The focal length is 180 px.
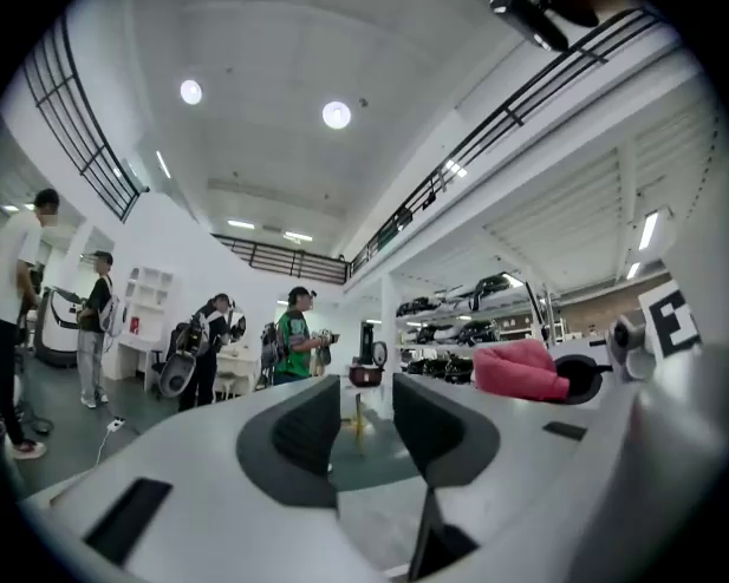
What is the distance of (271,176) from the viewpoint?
4.545 metres

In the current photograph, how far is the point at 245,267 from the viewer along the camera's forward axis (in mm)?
2990

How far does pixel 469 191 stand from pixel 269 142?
4.945 metres

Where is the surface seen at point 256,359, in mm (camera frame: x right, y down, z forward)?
(-1794, 1141, 2616)

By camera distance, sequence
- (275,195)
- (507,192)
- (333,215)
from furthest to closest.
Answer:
1. (333,215)
2. (275,195)
3. (507,192)

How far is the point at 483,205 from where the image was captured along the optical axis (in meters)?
1.472

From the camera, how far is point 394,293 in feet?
9.944

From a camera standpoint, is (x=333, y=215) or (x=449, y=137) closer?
(x=449, y=137)

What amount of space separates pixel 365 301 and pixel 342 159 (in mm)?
4380

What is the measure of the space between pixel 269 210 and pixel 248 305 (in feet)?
15.338

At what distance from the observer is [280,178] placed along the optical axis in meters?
4.689

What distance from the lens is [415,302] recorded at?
2.417 m

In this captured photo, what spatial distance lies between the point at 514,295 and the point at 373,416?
104.95 inches

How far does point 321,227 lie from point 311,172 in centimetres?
255.4

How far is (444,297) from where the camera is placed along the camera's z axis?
1995mm

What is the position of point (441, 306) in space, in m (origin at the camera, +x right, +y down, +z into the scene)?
(0.861, 0.167, 1.906)

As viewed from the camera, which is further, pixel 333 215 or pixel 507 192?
pixel 333 215

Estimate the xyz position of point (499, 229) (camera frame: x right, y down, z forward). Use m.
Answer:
(1.805, -0.830, 1.985)

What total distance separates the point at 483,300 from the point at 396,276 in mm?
1951

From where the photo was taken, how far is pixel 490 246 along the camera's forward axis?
81.78 inches

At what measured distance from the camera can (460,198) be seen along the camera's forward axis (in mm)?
1728

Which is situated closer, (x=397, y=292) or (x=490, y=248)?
(x=490, y=248)

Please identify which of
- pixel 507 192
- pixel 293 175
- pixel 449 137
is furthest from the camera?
pixel 293 175
